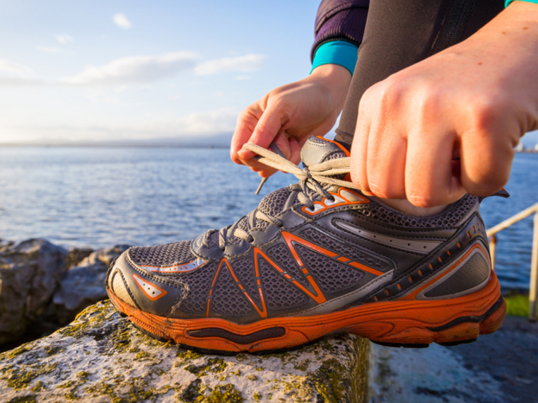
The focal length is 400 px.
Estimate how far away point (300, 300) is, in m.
0.279
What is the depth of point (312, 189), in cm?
29.6
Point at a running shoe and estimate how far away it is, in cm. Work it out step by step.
Pixel: (315, 270)
Edge pixels: (106, 281), (488, 261)
Apparent size = √((488 - 106)² + (281 - 261)²) = 383 px
Physical size ≈ 27.0 cm
Distance from the camera = focal length · physical size / apparent size = 400 · 27.0 / 383 = 28.2 cm
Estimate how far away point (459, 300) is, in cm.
27.2
